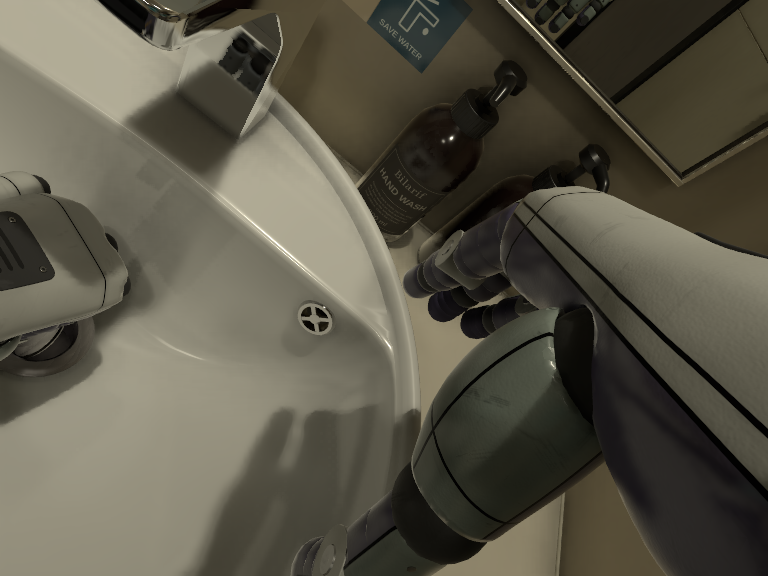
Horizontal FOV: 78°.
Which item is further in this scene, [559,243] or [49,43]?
[49,43]

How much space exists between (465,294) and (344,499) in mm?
154

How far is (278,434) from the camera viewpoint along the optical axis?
1.058 feet

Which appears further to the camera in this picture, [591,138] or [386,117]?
[386,117]

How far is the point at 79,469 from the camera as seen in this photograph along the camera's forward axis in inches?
11.26

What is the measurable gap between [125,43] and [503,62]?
239 mm

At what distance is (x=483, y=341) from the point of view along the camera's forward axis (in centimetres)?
9.2

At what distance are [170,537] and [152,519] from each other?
1.6cm

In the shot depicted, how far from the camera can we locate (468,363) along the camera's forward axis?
9.0 cm

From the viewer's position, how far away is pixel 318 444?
1.015ft

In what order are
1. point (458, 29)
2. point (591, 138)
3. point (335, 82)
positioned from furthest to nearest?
point (335, 82) > point (591, 138) > point (458, 29)

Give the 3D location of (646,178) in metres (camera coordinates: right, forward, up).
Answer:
(0.208, 0.376, 0.087)

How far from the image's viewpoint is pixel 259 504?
294 millimetres

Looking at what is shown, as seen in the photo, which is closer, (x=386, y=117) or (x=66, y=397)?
(x=66, y=397)

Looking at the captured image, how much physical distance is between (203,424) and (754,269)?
0.33 metres

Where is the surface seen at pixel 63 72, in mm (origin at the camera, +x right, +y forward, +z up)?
(-173, 256, 117)

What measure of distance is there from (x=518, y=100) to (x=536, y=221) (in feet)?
0.97

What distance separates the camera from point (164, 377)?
335 mm

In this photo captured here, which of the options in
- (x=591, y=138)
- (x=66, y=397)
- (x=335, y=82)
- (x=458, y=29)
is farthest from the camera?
(x=335, y=82)

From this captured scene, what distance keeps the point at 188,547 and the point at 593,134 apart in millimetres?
396

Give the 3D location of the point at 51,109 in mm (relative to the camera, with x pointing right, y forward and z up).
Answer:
(-188, 267, 101)

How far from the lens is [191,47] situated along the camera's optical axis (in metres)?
0.27

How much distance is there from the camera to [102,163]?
0.940 ft
